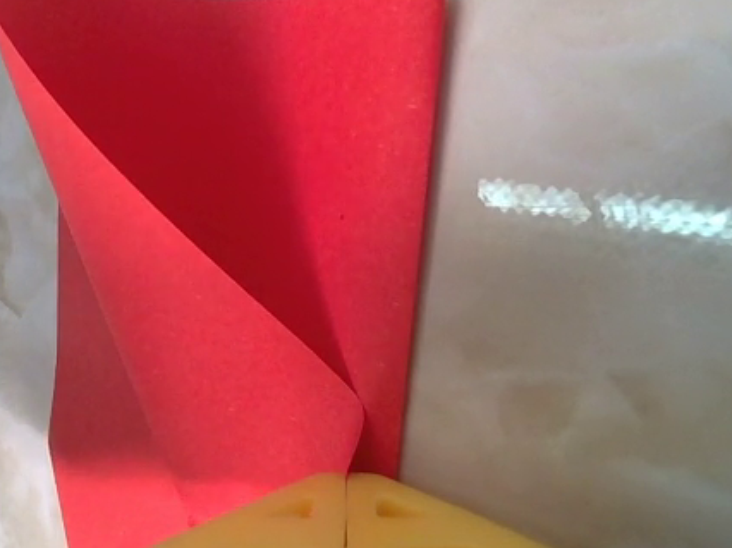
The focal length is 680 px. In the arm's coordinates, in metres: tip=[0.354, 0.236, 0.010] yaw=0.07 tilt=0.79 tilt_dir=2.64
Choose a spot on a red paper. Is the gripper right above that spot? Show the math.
Red paper: pixel (232, 143)
Going straight down, the gripper lands at: (363, 501)
Error right in the picture: about -0.018 m
Error up in the picture: about 0.051 m
Picture right, in the arm's axes = (cos(yaw), sin(yaw)) = (cos(0.07), sin(0.07)) = (0.998, 0.070)
Picture up, in the arm's axes = (-sin(yaw), cos(yaw)) = (-0.070, 0.998)
Move = error right * picture right + error up * picture up = -0.018 * (0.998, 0.070) + 0.051 * (-0.070, 0.998) = (-0.022, 0.050) m
Goal = tip + move = (0.354, 0.236) + (-0.022, 0.050) = (0.332, 0.286) m
Length of the move = sqrt((-0.022)^2 + 0.050^2) = 0.055 m
Lined up (within 0.02 m)? 0.055 >= 0.02, so no
